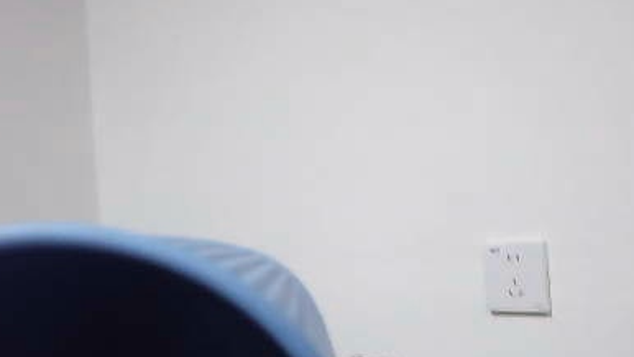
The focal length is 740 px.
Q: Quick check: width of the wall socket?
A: 80 mm
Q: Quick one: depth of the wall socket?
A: 923 mm
